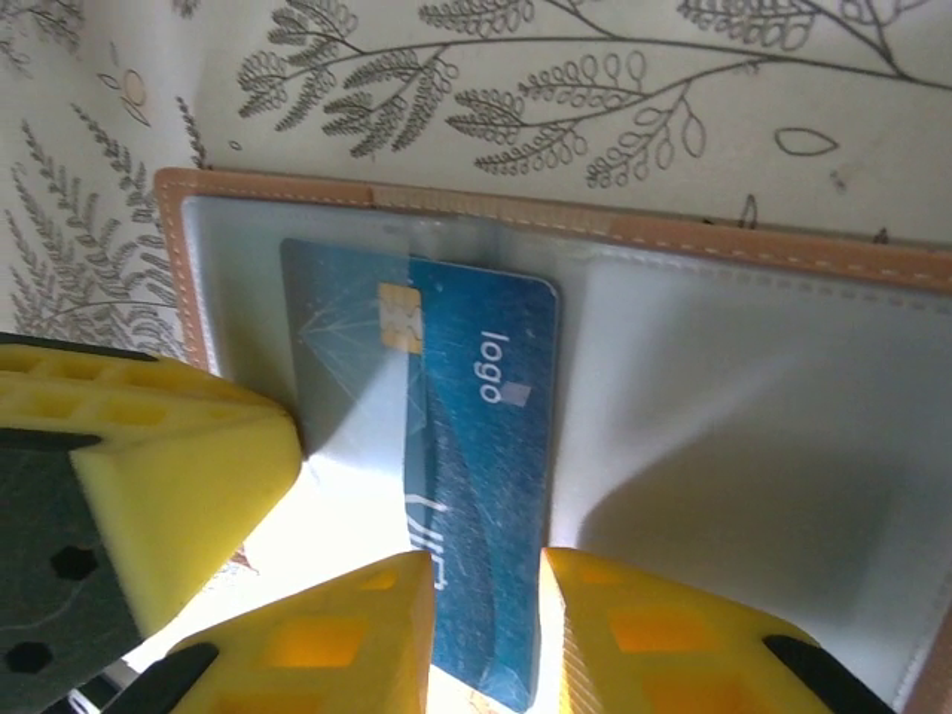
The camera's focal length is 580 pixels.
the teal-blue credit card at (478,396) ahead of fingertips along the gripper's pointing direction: 17 mm
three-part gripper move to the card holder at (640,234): 21 mm right, 53 mm up, 9 mm forward
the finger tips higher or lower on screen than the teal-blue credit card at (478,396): lower
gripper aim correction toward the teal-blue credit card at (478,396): 1 mm left, 24 mm up
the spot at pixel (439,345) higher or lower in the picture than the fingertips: higher
